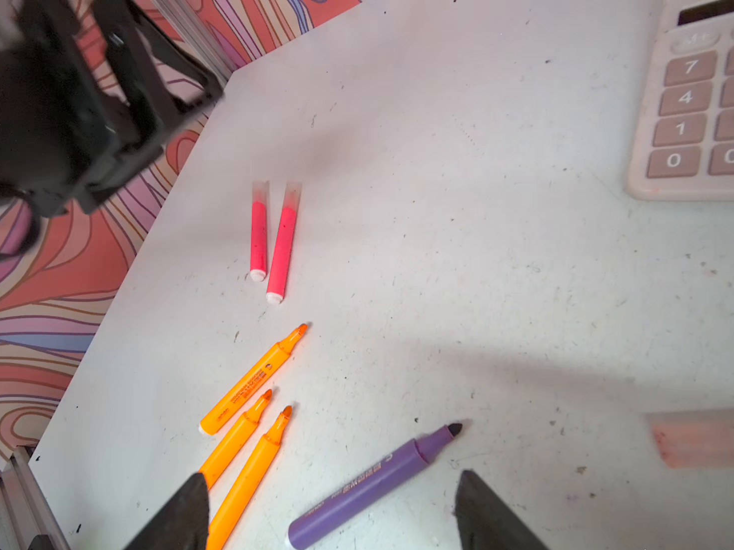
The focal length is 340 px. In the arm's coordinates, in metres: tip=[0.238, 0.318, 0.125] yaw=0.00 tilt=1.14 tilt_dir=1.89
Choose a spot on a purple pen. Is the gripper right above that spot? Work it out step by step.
Purple pen: at (413, 456)
Where the gripper would land: (444, 507)
Gap right in the image ≈ -0.008 m
Gap up in the image ≈ 0.022 m
Image right, in the arm's axes = (cos(yaw), sin(yaw)) = (cos(0.00), sin(0.00)) = (1.000, 0.000)
Image up, in the arm's axes = (-sin(yaw), cos(yaw)) = (0.000, 1.000)
Move = gap right * image right + gap up * image up = -0.008 * (1.000, 0.000) + 0.022 * (0.000, 1.000) = (-0.008, 0.022) m
Goal = tip + move = (0.238, 0.318) + (-0.008, 0.022) = (0.230, 0.340) m
Length of the move = sqrt((-0.008)^2 + 0.022^2) = 0.023 m
Lined up (within 0.02 m)? 0.023 >= 0.02, so no
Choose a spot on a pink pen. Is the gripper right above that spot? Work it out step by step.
Pink pen: at (261, 186)
Where the gripper would land: (444, 507)
Gap right in the image ≈ -0.153 m
Gap up in the image ≈ 0.317 m
Image right, in the arm's axes = (cos(yaw), sin(yaw)) = (cos(0.00), sin(0.00)) = (1.000, 0.000)
Image up, in the arm's axes = (-sin(yaw), cos(yaw)) = (0.000, 1.000)
Move = gap right * image right + gap up * image up = -0.153 * (1.000, 0.000) + 0.317 * (0.000, 1.000) = (-0.153, 0.317) m
Goal = tip + move = (0.238, 0.318) + (-0.153, 0.317) = (0.085, 0.635) m
Length of the move = sqrt((-0.153)^2 + 0.317^2) = 0.352 m
Lined up (within 0.02 m)? 0.352 >= 0.02, so no
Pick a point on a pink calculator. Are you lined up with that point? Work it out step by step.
Pink calculator: at (700, 98)
Where the gripper would land: (444, 507)
Gap right in the image ≈ 0.166 m
Gap up in the image ≈ 0.159 m
Image right, in the arm's axes = (cos(yaw), sin(yaw)) = (cos(0.00), sin(0.00)) = (1.000, 0.000)
Image up, in the arm's axes = (-sin(yaw), cos(yaw)) = (0.000, 1.000)
Move = gap right * image right + gap up * image up = 0.166 * (1.000, 0.000) + 0.159 * (0.000, 1.000) = (0.166, 0.159) m
Goal = tip + move = (0.238, 0.318) + (0.166, 0.159) = (0.404, 0.477) m
Length of the move = sqrt(0.166^2 + 0.159^2) = 0.230 m
Lined up (within 0.02 m)? 0.230 >= 0.02, so no
